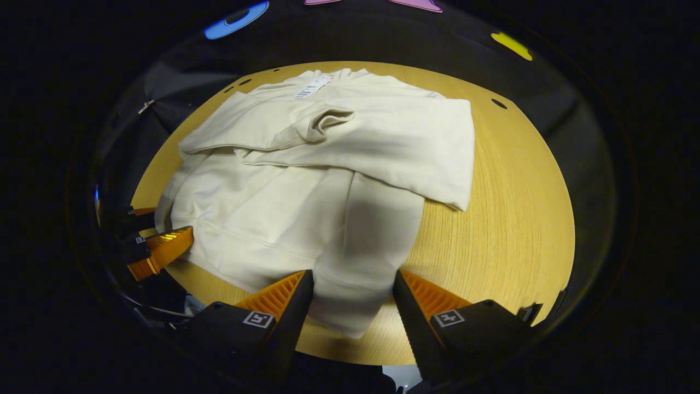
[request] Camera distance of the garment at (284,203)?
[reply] Looks like 0.157 metres.
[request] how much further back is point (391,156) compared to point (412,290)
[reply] 0.067 metres.
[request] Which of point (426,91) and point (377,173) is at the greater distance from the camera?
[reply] Point (426,91) is the farther one.
